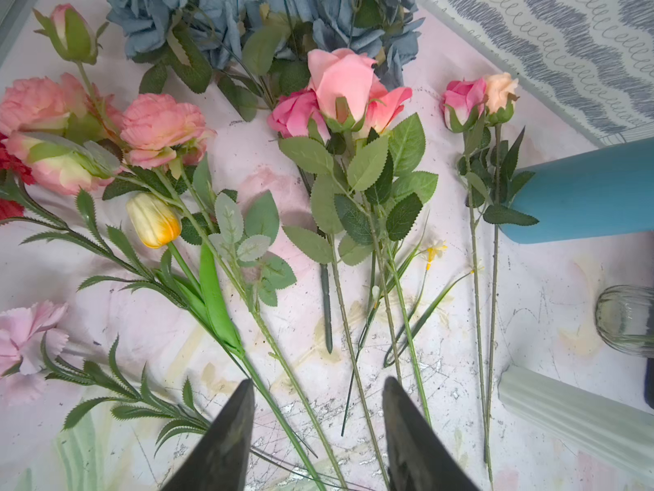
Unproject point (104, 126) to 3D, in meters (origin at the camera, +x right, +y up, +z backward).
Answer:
(-0.171, 0.086, -0.204)

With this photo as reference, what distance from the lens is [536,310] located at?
42.1 cm

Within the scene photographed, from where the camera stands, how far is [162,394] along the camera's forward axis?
241mm

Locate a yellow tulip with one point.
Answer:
(153, 218)

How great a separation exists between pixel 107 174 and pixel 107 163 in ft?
0.103

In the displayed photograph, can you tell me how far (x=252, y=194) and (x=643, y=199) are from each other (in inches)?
14.48

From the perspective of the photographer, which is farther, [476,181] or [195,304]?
[476,181]

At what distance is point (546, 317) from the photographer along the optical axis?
42.8cm

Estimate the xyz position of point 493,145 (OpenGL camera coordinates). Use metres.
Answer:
(0.230, 0.130, -0.383)

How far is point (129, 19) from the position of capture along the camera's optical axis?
0.650 ft

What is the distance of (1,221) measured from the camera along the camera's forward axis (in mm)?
193

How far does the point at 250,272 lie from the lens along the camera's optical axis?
0.873 ft

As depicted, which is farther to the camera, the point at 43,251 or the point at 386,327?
the point at 386,327

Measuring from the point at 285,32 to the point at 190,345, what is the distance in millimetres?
290

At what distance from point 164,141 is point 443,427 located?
41.6 centimetres

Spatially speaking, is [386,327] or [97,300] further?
[386,327]

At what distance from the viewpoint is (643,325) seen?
1.564 ft

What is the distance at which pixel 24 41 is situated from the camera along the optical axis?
0.695 ft
